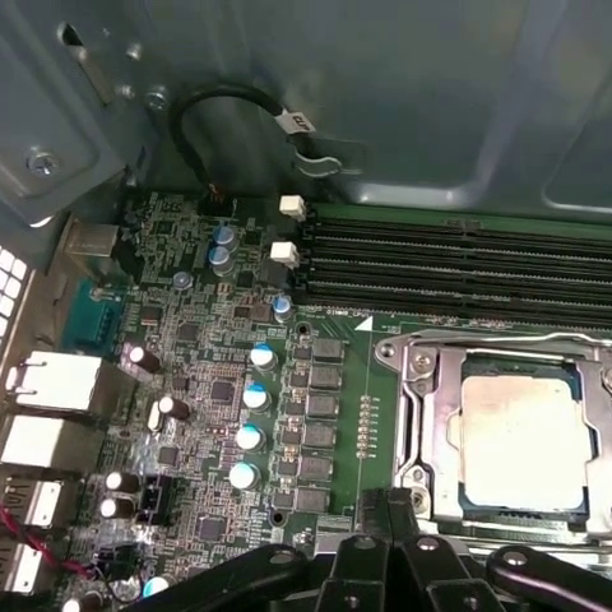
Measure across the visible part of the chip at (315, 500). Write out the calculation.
Real size ≈ 1.0 cm
Edges: (297, 498), (328, 502)
Size in the image = √((328 - 297)² + (502 - 498)²) = 31 px
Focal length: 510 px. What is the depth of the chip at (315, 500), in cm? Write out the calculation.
Distance = focal length · real size / size in the image = 510 · 1.0 / 31 = 16.5 cm
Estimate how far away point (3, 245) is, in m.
0.15
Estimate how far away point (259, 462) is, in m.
0.17
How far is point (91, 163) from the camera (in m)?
0.15
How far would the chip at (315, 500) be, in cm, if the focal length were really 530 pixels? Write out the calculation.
Distance = focal length · real size / size in the image = 530 · 1.0 / 31 = 17.1 cm
